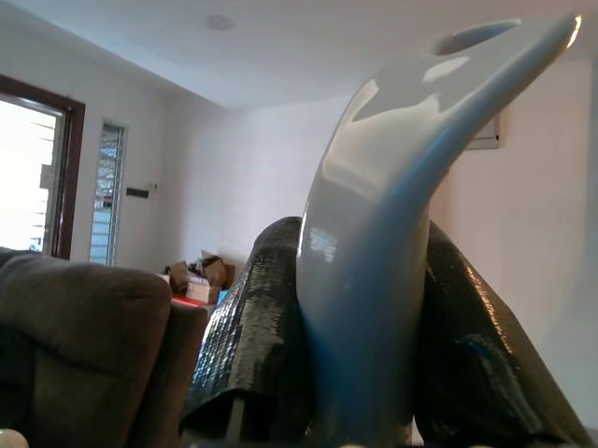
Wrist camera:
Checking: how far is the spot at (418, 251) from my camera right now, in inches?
2.2 inches

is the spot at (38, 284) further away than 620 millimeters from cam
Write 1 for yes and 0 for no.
1

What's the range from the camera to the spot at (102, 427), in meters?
0.803 meters

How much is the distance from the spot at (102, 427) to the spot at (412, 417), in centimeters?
95.5 centimeters

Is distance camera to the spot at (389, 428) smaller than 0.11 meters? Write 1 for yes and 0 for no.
1

